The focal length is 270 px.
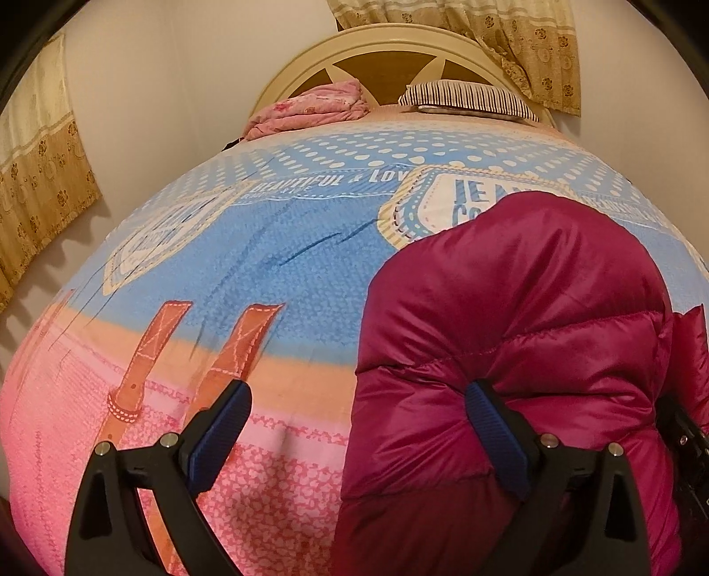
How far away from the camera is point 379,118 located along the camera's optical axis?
0.932 m

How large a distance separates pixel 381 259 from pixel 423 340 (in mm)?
146

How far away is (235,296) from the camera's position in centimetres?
23.7

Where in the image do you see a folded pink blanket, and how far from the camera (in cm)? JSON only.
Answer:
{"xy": [310, 109], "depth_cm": 96.1}

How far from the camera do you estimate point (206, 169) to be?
765 millimetres

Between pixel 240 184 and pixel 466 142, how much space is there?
53.2 centimetres

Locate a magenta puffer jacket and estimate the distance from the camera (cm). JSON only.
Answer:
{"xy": [510, 337], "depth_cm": 10.1}

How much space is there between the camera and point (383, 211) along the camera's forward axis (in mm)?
306

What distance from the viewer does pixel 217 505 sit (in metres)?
0.111

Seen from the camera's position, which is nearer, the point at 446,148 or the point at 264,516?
the point at 264,516

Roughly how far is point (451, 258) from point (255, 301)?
0.578 ft

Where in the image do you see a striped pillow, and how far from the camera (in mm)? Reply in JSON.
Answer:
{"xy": [465, 98], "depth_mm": 877}

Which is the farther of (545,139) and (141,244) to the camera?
(545,139)

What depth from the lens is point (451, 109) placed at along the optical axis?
918 millimetres

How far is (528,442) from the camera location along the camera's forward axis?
6.1cm

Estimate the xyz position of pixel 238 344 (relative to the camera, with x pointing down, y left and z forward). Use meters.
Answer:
(0.031, 0.091, 0.196)

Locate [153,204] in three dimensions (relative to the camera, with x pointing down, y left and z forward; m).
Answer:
(-0.302, 0.614, 0.616)

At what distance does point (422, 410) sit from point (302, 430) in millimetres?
78

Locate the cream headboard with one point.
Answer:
(381,49)

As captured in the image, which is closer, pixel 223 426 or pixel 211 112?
pixel 223 426

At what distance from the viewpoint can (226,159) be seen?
79.7 cm
